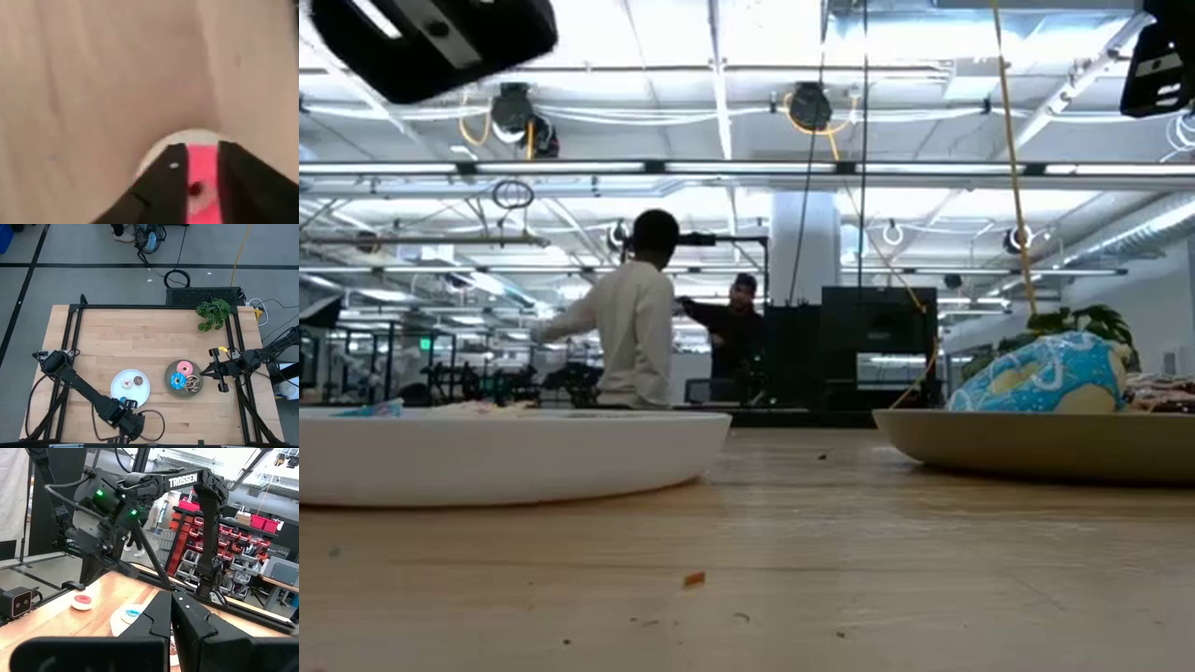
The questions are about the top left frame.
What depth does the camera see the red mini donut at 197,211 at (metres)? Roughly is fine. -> Maybe 0.17 m.
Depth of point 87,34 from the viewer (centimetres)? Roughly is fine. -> 17 cm.
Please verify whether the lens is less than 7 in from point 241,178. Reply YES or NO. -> YES
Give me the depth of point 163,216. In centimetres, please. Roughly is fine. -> Close to 7 cm.
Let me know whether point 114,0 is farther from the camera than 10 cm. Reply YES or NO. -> YES
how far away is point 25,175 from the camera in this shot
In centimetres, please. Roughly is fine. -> Close to 18 cm.
